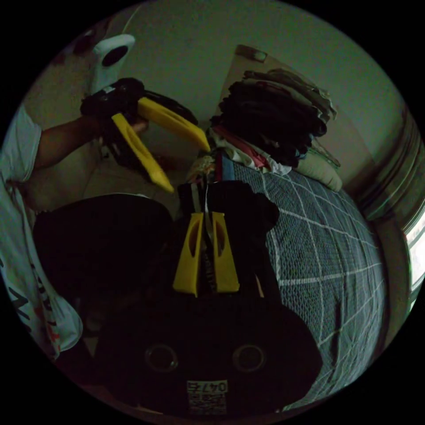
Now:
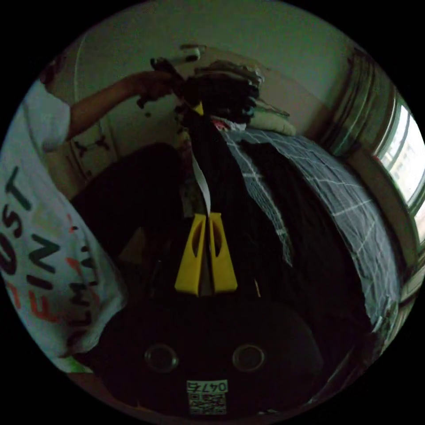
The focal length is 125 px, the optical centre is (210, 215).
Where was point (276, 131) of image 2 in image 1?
[321, 182]
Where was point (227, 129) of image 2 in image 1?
[267, 169]
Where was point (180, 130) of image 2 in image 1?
[203, 154]
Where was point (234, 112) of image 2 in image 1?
[283, 149]
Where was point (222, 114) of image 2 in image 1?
[268, 146]
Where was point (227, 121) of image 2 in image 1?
[271, 159]
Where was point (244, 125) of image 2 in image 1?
[289, 168]
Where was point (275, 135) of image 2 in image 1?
[318, 185]
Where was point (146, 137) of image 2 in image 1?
[173, 139]
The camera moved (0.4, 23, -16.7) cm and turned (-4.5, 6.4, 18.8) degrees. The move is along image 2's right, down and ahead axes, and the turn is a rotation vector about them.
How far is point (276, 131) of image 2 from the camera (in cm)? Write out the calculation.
Same point in image 1: (321, 182)
Lens distortion: too large to triangulate
Depth by eye ≈ 89.5 cm
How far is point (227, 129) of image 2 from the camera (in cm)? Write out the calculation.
Same point in image 1: (267, 169)
Lens distortion: too large to triangulate
Depth by eye ≈ 63.8 cm
